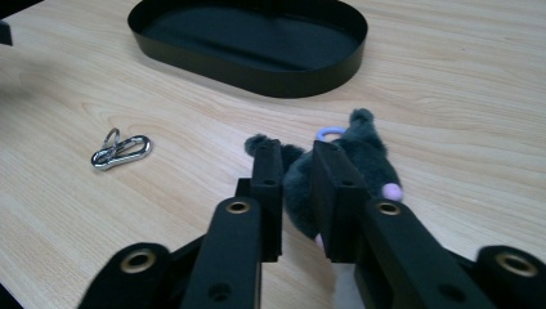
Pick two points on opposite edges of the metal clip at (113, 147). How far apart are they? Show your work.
Real size: about 4.3 cm
Endpoints: (94, 153), (146, 138)
Apparent size = sqrt((146 - 94)^2 + (153 - 138)^2) = 54 px
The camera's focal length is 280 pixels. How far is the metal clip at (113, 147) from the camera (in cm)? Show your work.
Distance from the camera = focal length * real size / apparent size = 280 * 4.3 / 54 = 22.3 cm
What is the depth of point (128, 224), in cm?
19.8
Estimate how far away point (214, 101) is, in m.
0.28
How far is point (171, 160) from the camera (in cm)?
23.2
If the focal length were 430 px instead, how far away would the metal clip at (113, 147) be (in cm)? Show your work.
Distance from the camera = focal length * real size / apparent size = 430 * 4.3 / 54 = 34.2 cm
